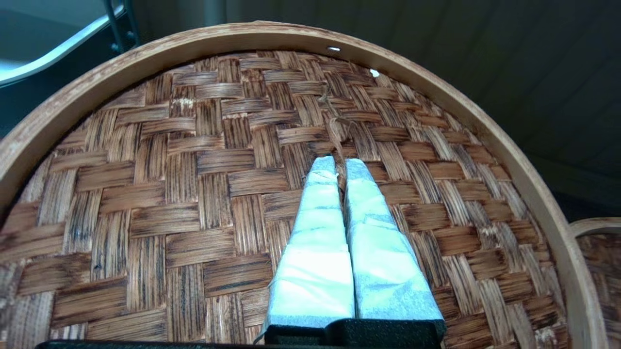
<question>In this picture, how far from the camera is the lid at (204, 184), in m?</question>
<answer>0.14 m.</answer>
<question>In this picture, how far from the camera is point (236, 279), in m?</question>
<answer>0.12 m.</answer>
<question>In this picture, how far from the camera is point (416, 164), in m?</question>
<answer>0.17 m.</answer>
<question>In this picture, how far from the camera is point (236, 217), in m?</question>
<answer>0.13 m.</answer>
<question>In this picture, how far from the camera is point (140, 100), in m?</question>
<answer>0.16 m.</answer>
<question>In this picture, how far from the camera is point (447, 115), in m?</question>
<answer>0.19 m.</answer>
